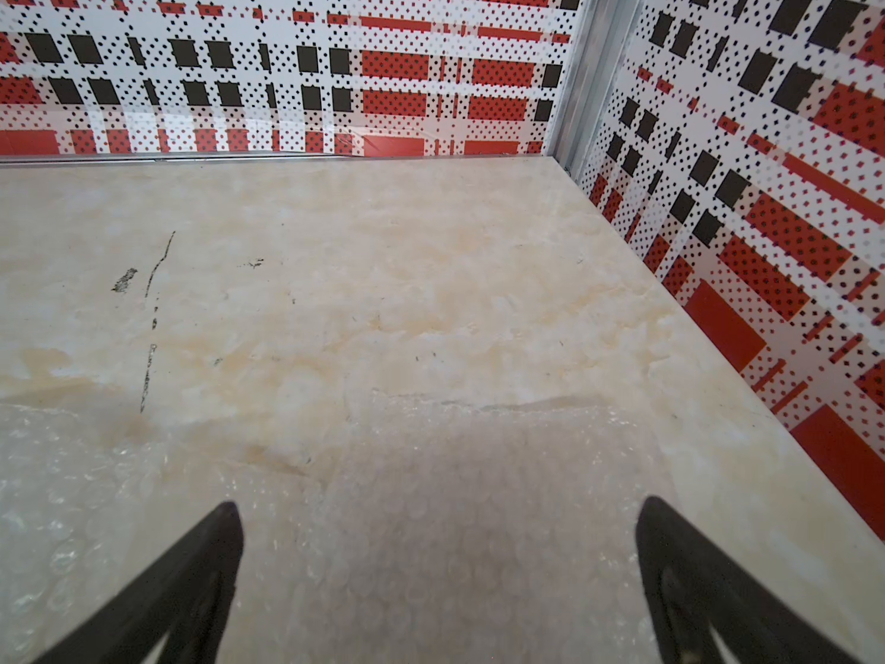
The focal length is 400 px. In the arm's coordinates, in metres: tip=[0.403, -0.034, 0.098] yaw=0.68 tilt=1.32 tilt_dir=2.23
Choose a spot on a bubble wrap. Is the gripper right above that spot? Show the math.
Bubble wrap: pixel (441, 541)
Going straight down, the gripper lands at: (408, 629)
Gap right in the image ≈ 0.013 m
Gap up in the image ≈ 0.029 m
Image right, in the arm's axes = (cos(yaw), sin(yaw)) = (cos(0.68), sin(0.68)) = (0.778, 0.629)
Image up, in the arm's axes = (-sin(yaw), cos(yaw)) = (-0.629, 0.778)
Move = gap right * image right + gap up * image up = 0.013 * (0.778, 0.629) + 0.029 * (-0.629, 0.778) = (-0.008, 0.031) m
New position = tip + move = (0.403, -0.034) + (-0.008, 0.031) = (0.395, -0.003) m
Length of the move = sqrt((-0.008)^2 + 0.031^2) = 0.032 m
Lined up (within 0.02 m)? 0.032 >= 0.02, so no
